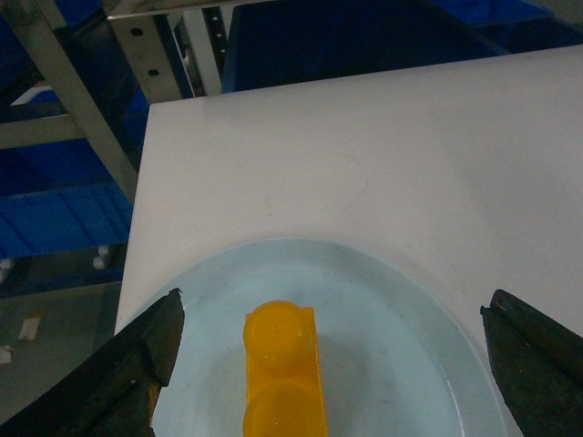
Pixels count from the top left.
Camera frame vertical offset sign from the gripper axis for the orange-yellow block located at x=283, y=373	down
side shift to align with the orange-yellow block located at x=283, y=373	left: 14 mm
tool-frame planar end effector move to the pale blue plate located at x=401, y=365	right: 43 mm, then down: 82 mm
forward reach from the jaw tips to the orange-yellow block located at x=283, y=373	16 mm
gripper advance to level with the pale blue plate located at x=401, y=365	47 mm
